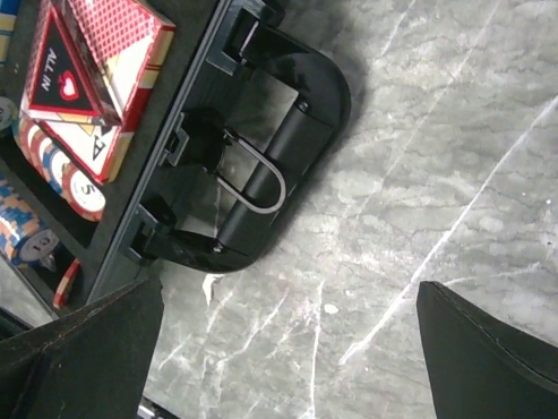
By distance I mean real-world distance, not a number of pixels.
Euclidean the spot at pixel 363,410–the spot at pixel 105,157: 19.4 centimetres
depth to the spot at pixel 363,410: 27.0 centimetres
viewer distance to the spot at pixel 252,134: 27.6 centimetres
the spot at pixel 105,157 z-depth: 25.2 centimetres
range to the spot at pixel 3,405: 7.4 centimetres
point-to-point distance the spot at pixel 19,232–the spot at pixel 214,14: 18.6 centimetres
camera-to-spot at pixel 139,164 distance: 25.2 centimetres
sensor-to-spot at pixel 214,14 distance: 21.2 centimetres
